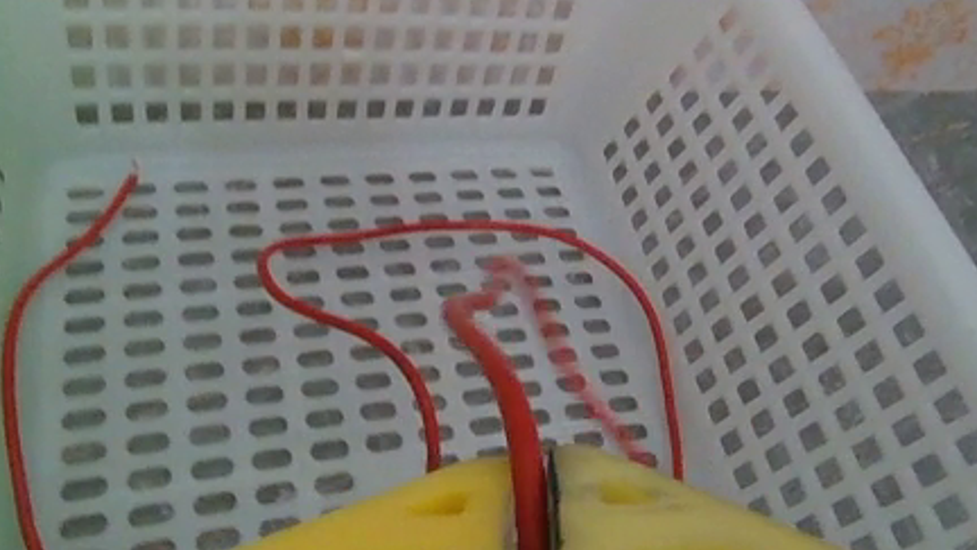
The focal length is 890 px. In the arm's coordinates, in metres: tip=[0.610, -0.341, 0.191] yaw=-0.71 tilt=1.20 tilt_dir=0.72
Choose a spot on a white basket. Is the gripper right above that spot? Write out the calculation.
White basket: pixel (326, 30)
Where the gripper would land: (529, 496)
Error right in the picture ≈ -0.031 m
Error up in the picture ≈ 0.191 m
Picture right, in the arm's axes = (cos(yaw), sin(yaw)) = (cos(-0.71), sin(-0.71)) = (0.758, -0.652)
Picture up, in the arm's axes = (-sin(yaw), cos(yaw)) = (0.652, 0.758)
Move = error right × picture right + error up × picture up = -0.031 × (0.758, -0.652) + 0.191 × (0.652, 0.758) = (0.101, 0.165) m
New position = tip + move = (0.610, -0.341) + (0.101, 0.165) = (0.711, -0.176) m
Length of the move = √(0.101² + 0.165²) = 0.193 m
Lined up (within 0.02 m)? 0.193 ≥ 0.02, so no
